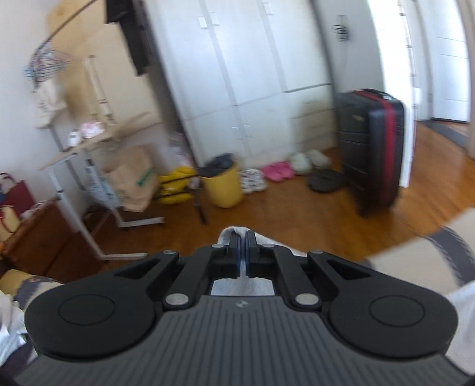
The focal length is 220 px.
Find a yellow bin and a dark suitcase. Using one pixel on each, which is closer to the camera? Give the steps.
Yellow bin: at (223, 188), depth ≈ 123.8 cm
Dark suitcase: at (370, 115), depth ≈ 67.2 cm
Comparison: 67.2 < 123.8
Closer to the camera: dark suitcase
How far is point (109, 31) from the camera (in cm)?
109.8
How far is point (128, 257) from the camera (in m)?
1.102
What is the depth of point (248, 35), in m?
1.161
